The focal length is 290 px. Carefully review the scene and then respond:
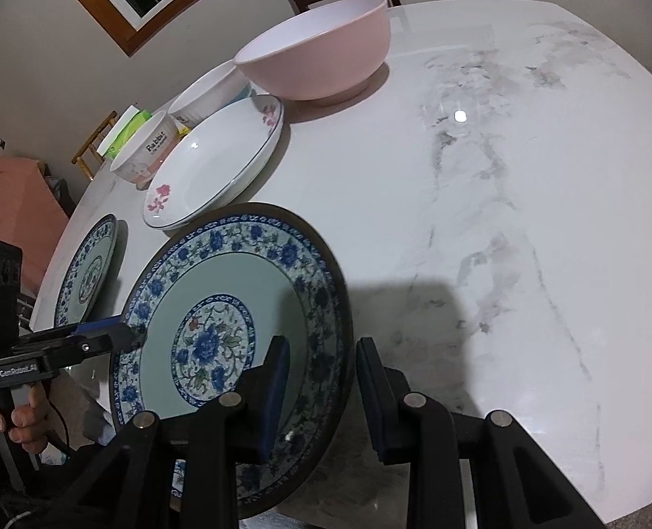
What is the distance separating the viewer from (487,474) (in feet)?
0.165

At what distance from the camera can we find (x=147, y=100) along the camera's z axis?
1139mm

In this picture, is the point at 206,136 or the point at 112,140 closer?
the point at 206,136

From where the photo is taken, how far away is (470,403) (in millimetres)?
102

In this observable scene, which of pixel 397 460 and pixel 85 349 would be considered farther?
pixel 85 349

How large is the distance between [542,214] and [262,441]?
0.164 metres

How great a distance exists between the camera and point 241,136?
273 millimetres

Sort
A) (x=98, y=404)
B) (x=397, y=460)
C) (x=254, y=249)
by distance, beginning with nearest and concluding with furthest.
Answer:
(x=397, y=460) → (x=254, y=249) → (x=98, y=404)

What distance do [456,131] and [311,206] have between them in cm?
11.6

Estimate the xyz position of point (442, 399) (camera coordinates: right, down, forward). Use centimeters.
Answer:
(5.0, 5.8, 10.8)

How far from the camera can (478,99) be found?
7.13 inches

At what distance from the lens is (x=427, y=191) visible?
0.160 metres

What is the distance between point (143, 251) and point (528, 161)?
1.143ft

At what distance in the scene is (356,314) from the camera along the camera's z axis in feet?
0.469

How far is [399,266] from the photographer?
14.6cm

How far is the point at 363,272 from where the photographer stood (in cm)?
15.2

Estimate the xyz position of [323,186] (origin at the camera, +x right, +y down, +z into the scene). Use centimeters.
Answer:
(-0.1, -5.4, 19.6)

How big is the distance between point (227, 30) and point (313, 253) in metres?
1.264

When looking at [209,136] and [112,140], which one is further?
[112,140]

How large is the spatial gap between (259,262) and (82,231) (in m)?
0.554

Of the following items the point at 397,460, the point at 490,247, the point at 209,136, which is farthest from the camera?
the point at 209,136

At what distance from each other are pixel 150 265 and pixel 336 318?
0.552 feet

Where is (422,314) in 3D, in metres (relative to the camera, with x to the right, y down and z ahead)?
(0.045, 0.023, 0.130)
